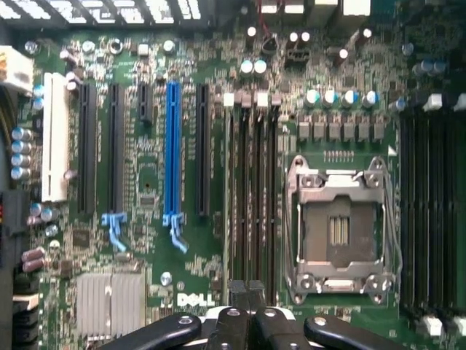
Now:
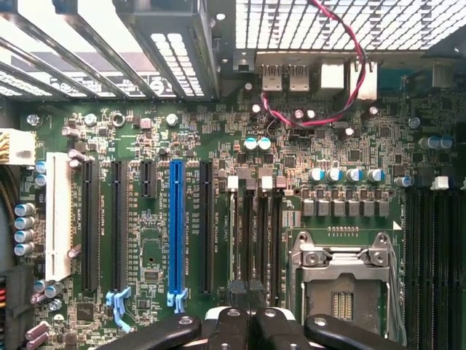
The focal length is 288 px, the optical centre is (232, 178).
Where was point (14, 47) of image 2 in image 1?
out of view
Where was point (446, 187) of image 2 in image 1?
[440, 104]
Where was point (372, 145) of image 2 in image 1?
[366, 72]
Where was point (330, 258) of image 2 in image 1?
[326, 180]
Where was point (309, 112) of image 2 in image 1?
[304, 35]
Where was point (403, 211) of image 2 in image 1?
[398, 136]
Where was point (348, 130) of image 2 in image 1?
[342, 52]
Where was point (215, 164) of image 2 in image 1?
[212, 90]
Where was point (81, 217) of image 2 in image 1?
[78, 142]
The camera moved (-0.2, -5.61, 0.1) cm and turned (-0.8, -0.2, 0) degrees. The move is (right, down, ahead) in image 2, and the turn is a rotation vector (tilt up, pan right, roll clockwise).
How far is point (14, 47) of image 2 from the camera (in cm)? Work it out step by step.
Same point in image 1: out of view, so can't triangulate
Depth by eye ≈ 12.4 cm
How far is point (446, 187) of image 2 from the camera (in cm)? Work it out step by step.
Same point in image 1: (440, 104)
Lens distortion: small
Corrected for the turn = (440, 104) rotated by (0.8, 0.2, 0) degrees = (442, 100)
Parallax in y = 100 − 187 = -87 px
Pixels from centre = 100 − 178 = -78 px
Depth = (focal length × move down − pixels from centre × move ahead) ÷ parallax = (288 × (-5.61) − (-78) × 0.1) ÷ (-87) = (-1615.68 − (-7.8)) ÷ (-87) = -1607.88 ÷ (-87) = 18.5 cm
